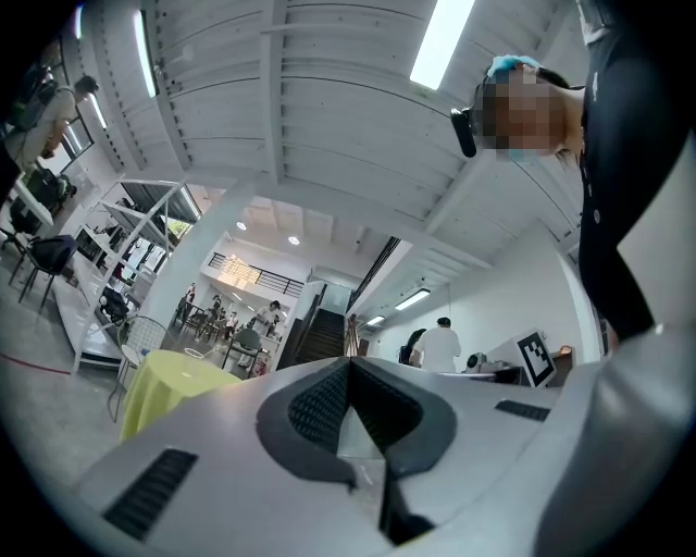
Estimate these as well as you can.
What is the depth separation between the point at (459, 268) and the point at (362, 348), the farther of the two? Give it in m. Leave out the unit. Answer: 0.50
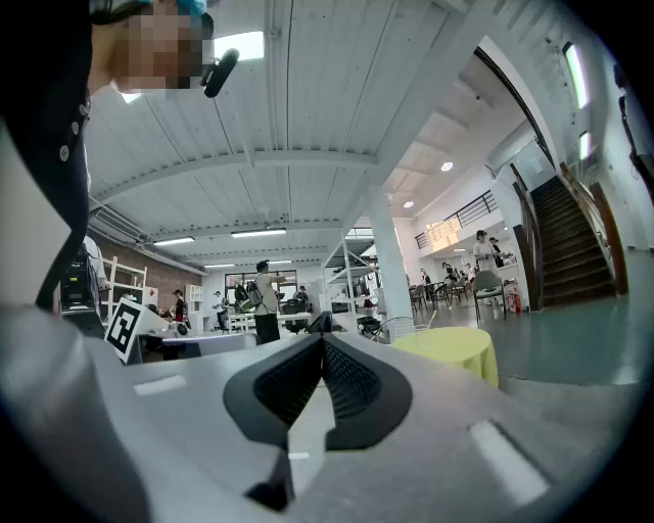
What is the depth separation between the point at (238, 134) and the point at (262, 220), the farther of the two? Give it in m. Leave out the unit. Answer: 1.96
